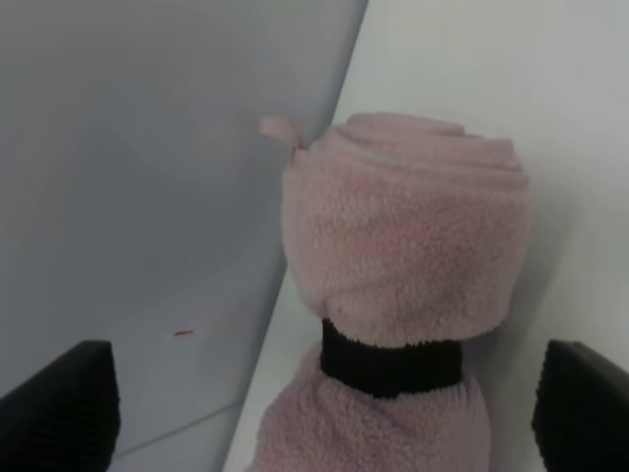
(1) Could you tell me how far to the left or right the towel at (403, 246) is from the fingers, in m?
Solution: Just about 0.027 meters to the right.
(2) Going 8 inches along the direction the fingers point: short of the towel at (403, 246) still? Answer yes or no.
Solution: No
